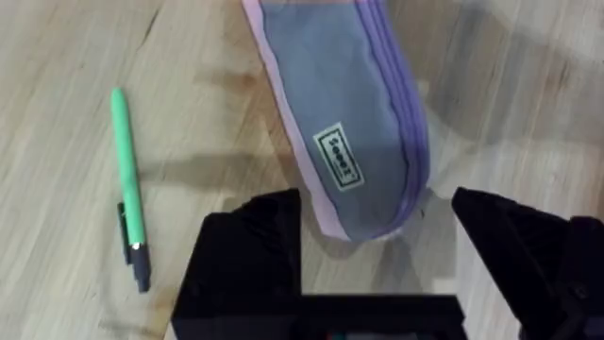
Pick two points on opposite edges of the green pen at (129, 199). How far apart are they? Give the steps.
Real span ≈ 14.7 cm
Edge pixels: (114, 88), (142, 292)
Apparent span = √((142 − 114)² + (292 − 88)²) = 206 px
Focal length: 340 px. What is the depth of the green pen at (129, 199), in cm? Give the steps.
Depth = focal length × real span ÷ apparent span = 340 × 14.7 ÷ 206 = 24.3 cm
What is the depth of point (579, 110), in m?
0.298
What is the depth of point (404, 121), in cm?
18.0
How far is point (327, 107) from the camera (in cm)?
20.6
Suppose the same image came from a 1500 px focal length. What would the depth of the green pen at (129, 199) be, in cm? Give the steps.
Depth = focal length × real span ÷ apparent span = 1500 × 14.7 ÷ 206 = 107.0 cm
